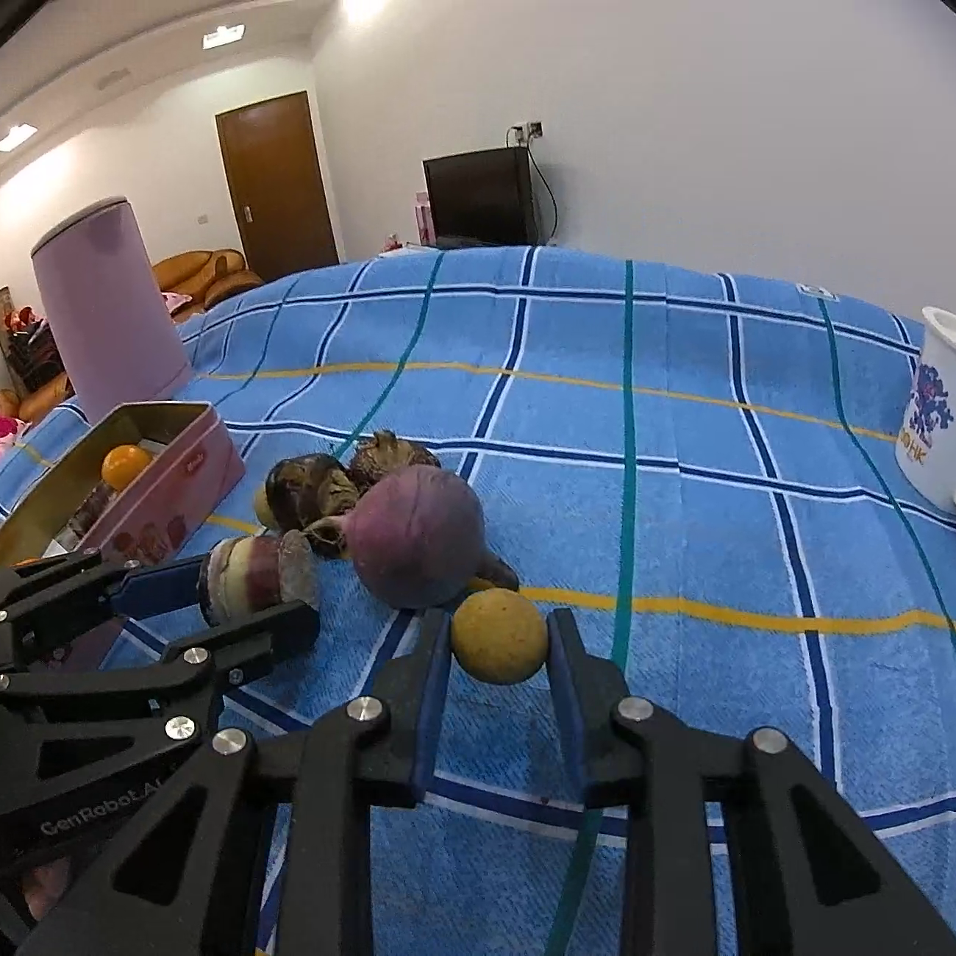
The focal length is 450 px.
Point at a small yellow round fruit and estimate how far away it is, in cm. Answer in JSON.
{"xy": [498, 632], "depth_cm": 10.8}
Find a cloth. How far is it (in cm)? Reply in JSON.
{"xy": [785, 602], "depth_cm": 14.4}
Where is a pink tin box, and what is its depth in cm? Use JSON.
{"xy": [151, 519], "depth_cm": 18.2}
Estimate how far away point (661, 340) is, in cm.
27.6
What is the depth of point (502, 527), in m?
0.19
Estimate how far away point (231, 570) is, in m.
0.13
